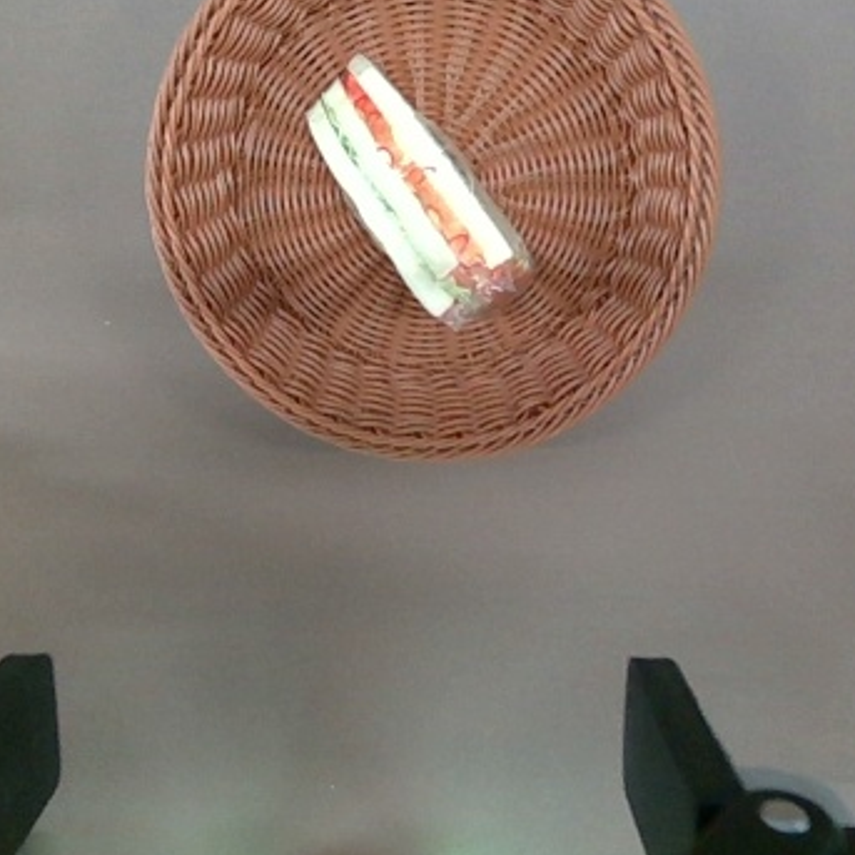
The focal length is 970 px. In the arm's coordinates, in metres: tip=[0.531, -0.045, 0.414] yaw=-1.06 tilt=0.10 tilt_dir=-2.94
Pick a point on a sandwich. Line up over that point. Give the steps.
Sandwich: at (420, 193)
Where the gripper would land: (417, 264)
Offset right in the image ≈ 0.005 m
Offset up in the image ≈ 0.051 m
Image right, in the arm's axes = (cos(yaw), sin(yaw)) = (cos(-1.06), sin(-1.06)) = (0.489, -0.872)
Image up, in the arm's axes = (-sin(yaw), cos(yaw)) = (0.872, 0.489)
Move = offset right × image right + offset up × image up = 0.005 × (0.489, -0.872) + 0.051 × (0.872, 0.489) = (0.047, 0.021) m
New position = tip + move = (0.531, -0.045) + (0.047, 0.021) = (0.578, -0.024) m
Distance to move = √(0.047² + 0.021²) = 0.051 m
Lined up before the move (within 0.02 m)? 0.051 ≥ 0.02, so no
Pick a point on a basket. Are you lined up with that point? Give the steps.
Basket: at (614, 76)
Where the gripper would land: (417, 264)
Offset right in the image ≈ 0.107 m
Offset up in the image ≈ 0.104 m
Image right, in the arm's axes = (cos(yaw), sin(yaw)) = (cos(-1.06), sin(-1.06)) = (0.489, -0.872)
Image up, in the arm's axes = (-sin(yaw), cos(yaw)) = (0.872, 0.489)
Move = offset right × image right + offset up × image up = 0.107 × (0.489, -0.872) + 0.104 × (0.872, 0.489) = (0.143, -0.042) m
New position = tip + move = (0.531, -0.045) + (0.143, -0.042) = (0.674, -0.087) m
Distance to move = √(0.143² + (-0.042)²) = 0.149 m
Lined up (within 0.02 m)? 0.149 ≥ 0.02, so no
